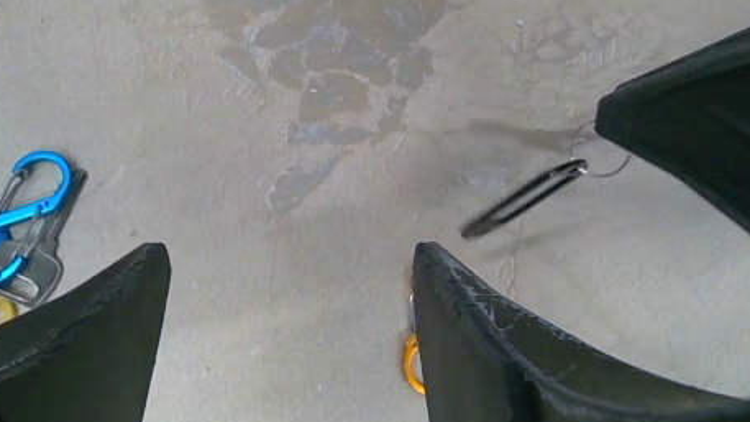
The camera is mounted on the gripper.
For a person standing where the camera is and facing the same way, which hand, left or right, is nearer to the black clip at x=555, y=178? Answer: Right.
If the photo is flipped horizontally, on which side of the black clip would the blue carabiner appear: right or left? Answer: Right.
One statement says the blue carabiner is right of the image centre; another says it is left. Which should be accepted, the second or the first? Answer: The second.
